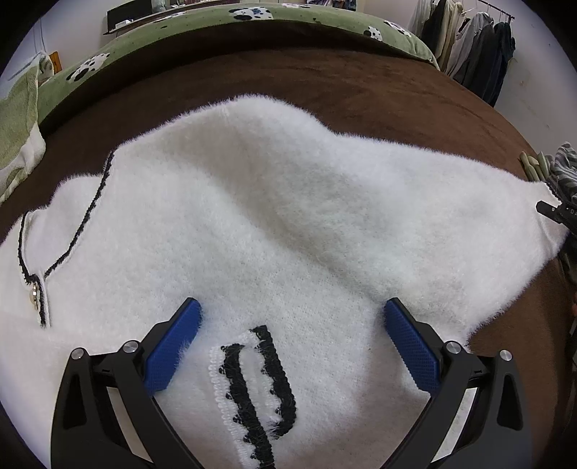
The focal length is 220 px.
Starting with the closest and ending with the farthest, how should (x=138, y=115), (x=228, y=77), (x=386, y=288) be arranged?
(x=386, y=288)
(x=138, y=115)
(x=228, y=77)

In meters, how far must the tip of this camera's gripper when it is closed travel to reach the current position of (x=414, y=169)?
0.14

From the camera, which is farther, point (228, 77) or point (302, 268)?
point (228, 77)

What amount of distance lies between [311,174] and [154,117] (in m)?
0.24

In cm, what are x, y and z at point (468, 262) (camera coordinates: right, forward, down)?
(11.5, 10.8, 1.5)

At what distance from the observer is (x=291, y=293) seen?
0.10 metres

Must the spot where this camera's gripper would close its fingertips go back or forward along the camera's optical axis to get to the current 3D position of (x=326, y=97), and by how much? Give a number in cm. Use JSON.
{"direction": "forward", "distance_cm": 11.0}

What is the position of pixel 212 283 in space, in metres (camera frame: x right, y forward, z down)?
(-0.037, 0.101, 0.022)

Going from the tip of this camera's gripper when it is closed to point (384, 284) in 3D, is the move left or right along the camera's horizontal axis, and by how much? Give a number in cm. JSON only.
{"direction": "right", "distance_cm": 4.6}

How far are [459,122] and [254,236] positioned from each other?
429 mm

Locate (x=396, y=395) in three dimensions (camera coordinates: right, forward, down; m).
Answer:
(0.049, 0.074, 0.072)

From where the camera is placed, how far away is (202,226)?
117 mm

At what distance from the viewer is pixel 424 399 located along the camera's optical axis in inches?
2.80

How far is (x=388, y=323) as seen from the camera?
0.298ft

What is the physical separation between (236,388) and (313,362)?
34 mm

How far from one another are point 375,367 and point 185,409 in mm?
87

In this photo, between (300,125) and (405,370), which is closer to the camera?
(405,370)

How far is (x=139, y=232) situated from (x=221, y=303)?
2.84 inches

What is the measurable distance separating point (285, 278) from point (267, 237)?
2.4 centimetres

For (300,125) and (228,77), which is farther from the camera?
(228,77)

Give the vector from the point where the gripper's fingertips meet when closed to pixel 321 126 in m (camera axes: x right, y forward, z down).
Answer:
(0.021, 0.000, -0.108)

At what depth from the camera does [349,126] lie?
0.661ft

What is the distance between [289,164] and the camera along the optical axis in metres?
0.12

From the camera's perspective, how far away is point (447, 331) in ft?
0.30

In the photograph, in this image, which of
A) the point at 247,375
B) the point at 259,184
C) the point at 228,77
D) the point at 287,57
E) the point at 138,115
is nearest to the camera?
the point at 247,375

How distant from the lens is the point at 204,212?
0.12m

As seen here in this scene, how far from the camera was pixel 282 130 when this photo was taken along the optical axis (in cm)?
11.9
